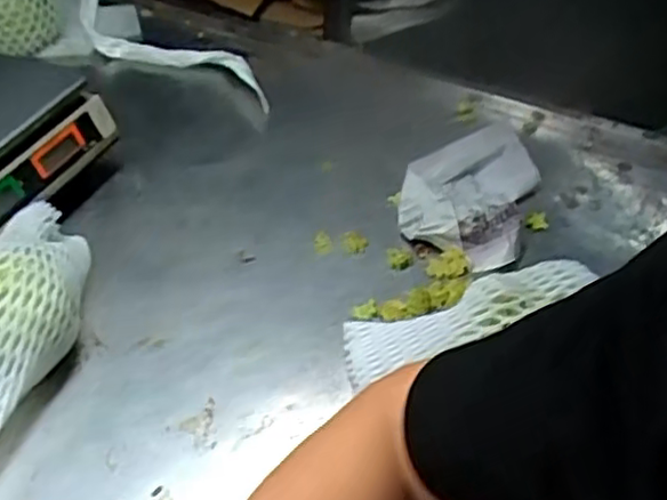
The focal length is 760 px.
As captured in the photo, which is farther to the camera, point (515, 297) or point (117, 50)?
point (117, 50)

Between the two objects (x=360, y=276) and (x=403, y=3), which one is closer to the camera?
(x=360, y=276)

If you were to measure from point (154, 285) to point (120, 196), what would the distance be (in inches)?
5.15

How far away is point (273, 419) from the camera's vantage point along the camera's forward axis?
59.2cm

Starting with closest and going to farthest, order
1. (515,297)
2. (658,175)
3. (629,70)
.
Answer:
(515,297)
(658,175)
(629,70)

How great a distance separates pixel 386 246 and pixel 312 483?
39.0 cm

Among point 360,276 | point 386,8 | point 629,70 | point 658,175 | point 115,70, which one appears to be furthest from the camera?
point 629,70

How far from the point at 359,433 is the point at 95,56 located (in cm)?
78.7

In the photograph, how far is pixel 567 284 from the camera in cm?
57.3

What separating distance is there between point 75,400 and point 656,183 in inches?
23.58

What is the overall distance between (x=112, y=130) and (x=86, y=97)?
0.148ft

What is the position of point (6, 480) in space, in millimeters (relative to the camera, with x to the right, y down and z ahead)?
(-243, 171, 561)

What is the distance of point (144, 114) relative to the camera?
88.3 centimetres

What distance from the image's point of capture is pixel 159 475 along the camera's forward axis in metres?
0.559

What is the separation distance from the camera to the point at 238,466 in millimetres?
564

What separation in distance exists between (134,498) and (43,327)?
150mm

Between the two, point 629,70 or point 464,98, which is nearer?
point 464,98

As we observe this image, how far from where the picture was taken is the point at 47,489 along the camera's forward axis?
21.86 inches

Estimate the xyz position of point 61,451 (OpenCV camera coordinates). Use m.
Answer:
(-0.207, 0.153, 0.574)

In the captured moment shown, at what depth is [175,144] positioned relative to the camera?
2.711ft

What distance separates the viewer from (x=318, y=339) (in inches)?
25.75

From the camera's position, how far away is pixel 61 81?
2.992 feet

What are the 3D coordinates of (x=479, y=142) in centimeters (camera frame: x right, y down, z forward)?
(15.4, -11.4, 80.7)
